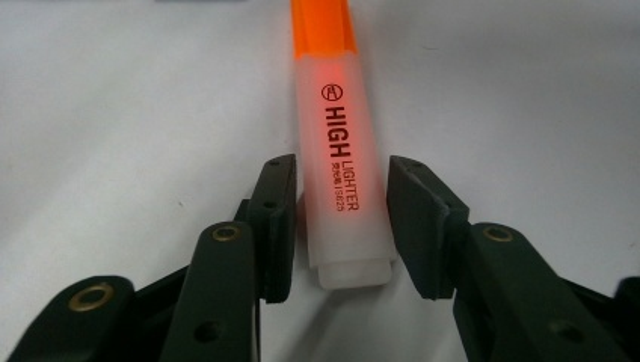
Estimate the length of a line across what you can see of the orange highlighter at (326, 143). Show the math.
Actual size ≈ 2.2 cm
Opposite edges: (301, 146), (373, 138)
Size in the image = √((373 − 301)² + (146 − 138)²) = 72 px
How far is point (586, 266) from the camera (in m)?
0.108
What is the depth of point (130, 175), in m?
0.114
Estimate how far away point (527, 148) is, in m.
0.124
